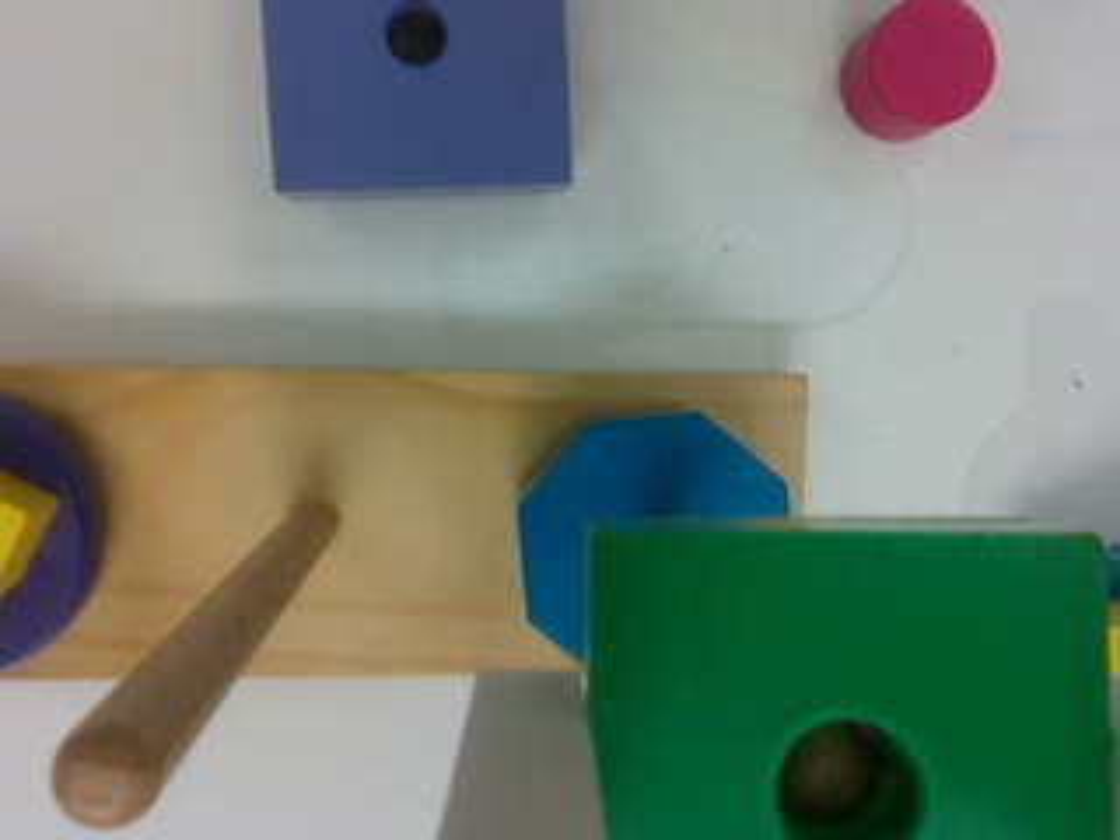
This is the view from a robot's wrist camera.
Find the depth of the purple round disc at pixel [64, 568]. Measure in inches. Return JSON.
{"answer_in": 11.2}
